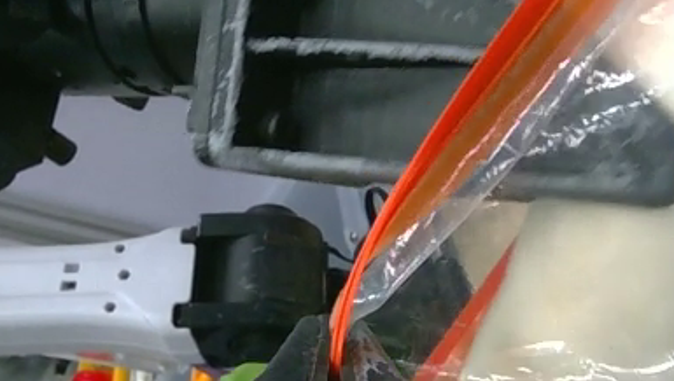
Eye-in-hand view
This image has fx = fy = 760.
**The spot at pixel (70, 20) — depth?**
Approximately 0.210 metres

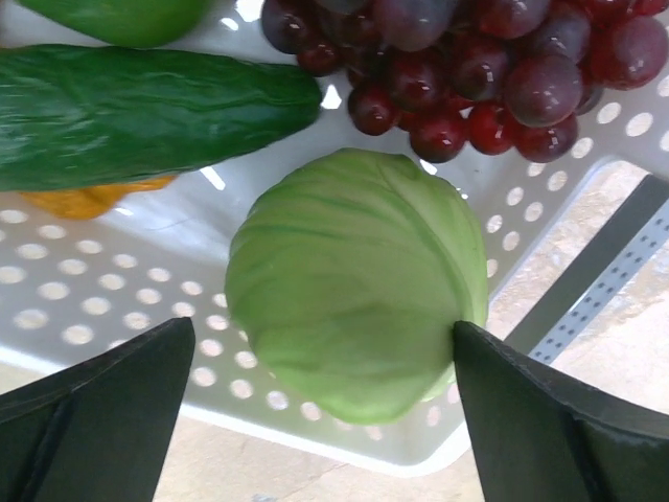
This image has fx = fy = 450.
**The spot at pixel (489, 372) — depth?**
Approximately 0.110 metres

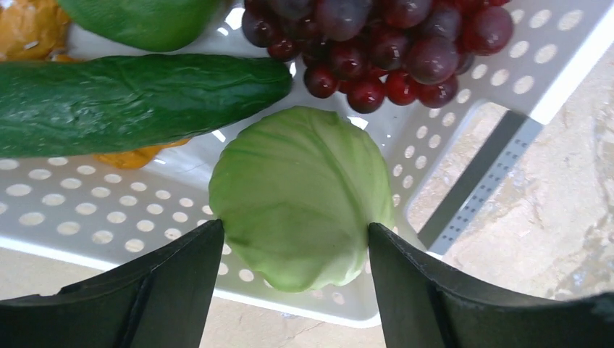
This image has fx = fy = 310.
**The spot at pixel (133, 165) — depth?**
Approximately 0.196 metres

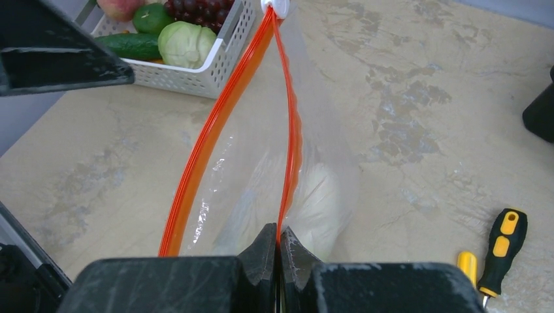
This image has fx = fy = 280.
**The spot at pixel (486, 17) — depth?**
Approximately 0.450 metres

